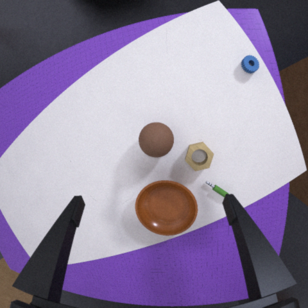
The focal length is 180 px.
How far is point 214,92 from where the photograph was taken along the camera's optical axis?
0.709 ft

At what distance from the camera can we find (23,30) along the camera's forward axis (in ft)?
3.840

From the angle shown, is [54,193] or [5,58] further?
[5,58]

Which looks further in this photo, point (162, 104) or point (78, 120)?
point (78, 120)

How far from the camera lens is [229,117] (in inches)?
8.59

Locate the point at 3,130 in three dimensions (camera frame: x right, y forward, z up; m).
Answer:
(-0.325, 0.294, 0.052)

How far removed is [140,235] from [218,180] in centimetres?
15.1

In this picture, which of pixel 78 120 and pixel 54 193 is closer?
pixel 78 120

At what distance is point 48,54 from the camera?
116.7cm

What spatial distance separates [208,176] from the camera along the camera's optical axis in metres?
0.236

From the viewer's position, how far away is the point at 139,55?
22.3cm

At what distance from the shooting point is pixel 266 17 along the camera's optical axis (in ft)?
2.790

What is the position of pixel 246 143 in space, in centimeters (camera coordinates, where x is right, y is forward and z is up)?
(12.3, 22.0, 1.4)

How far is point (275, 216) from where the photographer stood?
23.0cm

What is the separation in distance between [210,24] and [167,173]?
220mm

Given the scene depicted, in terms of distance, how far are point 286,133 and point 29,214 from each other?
19.69 inches

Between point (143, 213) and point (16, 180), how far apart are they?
0.936 ft
